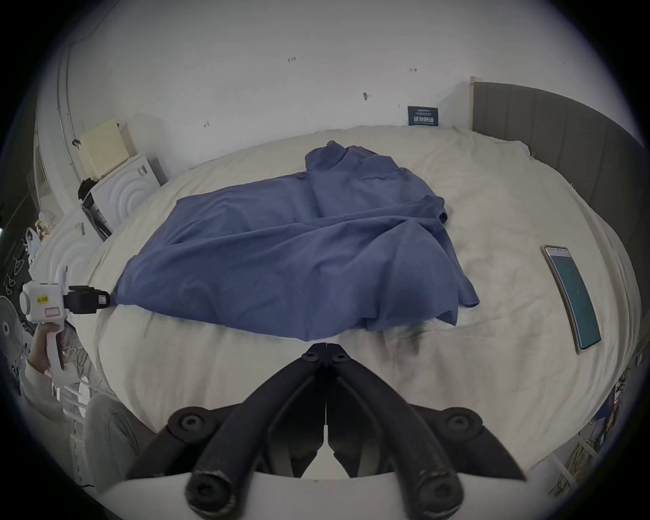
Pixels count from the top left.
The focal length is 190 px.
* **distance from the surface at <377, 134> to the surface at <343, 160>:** 41.8 cm
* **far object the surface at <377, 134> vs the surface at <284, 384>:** the surface at <377, 134>
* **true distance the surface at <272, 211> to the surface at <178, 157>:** 146.0 cm
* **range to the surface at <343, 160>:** 34.1 cm
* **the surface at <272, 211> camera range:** 29.9 cm
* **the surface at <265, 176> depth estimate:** 44.2 cm
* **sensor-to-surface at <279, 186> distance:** 36.5 cm
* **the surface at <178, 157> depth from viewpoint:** 104.8 cm
